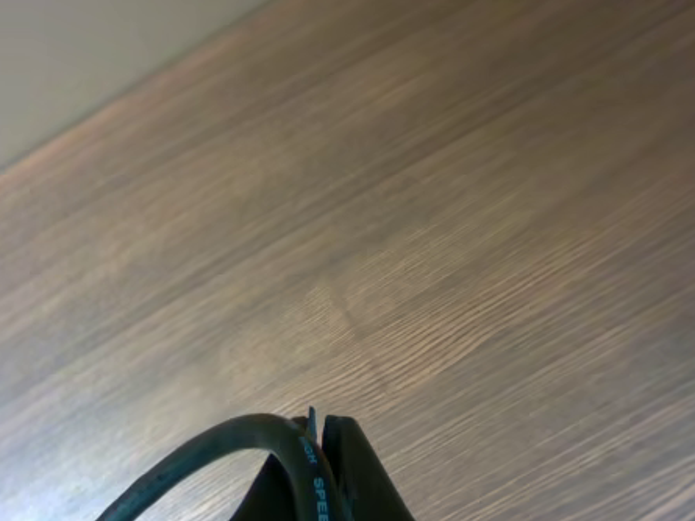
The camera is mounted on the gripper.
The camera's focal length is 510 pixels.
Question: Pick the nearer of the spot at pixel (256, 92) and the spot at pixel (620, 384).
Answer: spot at pixel (620, 384)

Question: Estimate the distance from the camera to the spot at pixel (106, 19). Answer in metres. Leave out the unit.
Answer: 0.43

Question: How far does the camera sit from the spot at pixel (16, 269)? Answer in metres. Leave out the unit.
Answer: 0.42

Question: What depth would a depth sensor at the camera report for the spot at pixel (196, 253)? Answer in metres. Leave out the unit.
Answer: 0.39

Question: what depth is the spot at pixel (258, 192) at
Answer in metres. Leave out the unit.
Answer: 0.41

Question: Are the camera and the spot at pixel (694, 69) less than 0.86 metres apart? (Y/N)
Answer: Y

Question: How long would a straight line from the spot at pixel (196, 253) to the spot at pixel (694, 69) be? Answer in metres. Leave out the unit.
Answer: 0.40

